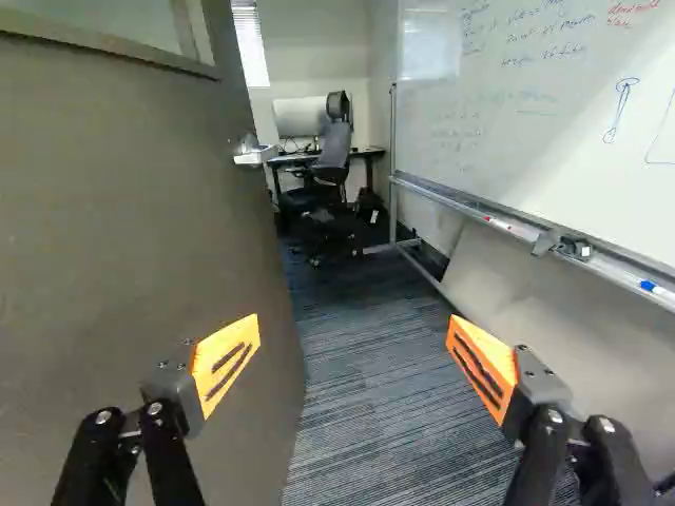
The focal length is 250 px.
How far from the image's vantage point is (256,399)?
65.7 cm

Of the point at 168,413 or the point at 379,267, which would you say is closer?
the point at 168,413

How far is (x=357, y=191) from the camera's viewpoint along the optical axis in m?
3.268

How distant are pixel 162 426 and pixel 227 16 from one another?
2.613 ft

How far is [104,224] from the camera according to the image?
0.285m

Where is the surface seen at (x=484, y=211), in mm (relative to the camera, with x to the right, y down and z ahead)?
(584, -221, 1062)

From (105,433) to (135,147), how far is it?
0.372m

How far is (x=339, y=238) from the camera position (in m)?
2.547

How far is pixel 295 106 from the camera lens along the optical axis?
2.666 meters

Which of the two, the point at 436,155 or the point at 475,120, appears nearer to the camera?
the point at 475,120

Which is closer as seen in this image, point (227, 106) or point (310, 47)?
point (227, 106)

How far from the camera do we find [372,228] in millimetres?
2751

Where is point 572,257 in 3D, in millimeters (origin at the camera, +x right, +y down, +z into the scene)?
(658, -16, 723)

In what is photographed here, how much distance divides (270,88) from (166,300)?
2.970 m

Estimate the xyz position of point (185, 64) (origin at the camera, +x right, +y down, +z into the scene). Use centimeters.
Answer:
(-26.8, -32.9, 40.8)

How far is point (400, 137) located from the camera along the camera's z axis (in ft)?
5.538

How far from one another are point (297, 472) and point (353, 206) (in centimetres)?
281.9

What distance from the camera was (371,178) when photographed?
317.8cm

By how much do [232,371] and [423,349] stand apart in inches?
50.95

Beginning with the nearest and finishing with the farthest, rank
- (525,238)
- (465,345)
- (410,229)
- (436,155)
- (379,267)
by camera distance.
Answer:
1. (465,345)
2. (525,238)
3. (436,155)
4. (379,267)
5. (410,229)

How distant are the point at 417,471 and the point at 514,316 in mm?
783

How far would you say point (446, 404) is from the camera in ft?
3.436

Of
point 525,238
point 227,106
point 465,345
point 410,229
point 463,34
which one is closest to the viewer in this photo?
point 465,345
